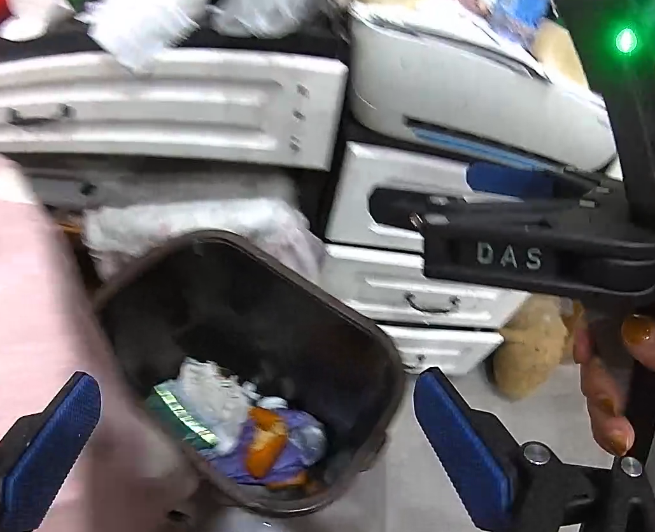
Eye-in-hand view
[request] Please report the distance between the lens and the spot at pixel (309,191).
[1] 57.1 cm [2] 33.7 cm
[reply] 1
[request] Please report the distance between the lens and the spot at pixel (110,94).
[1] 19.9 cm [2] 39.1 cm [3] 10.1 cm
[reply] 2
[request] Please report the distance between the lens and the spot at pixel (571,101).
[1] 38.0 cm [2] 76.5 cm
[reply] 1
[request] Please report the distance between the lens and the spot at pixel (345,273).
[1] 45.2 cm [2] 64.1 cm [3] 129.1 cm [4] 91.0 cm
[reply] 2
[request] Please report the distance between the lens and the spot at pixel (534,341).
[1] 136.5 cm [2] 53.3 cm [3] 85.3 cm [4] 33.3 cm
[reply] 3
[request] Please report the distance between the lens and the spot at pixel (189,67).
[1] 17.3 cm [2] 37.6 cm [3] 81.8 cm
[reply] 2
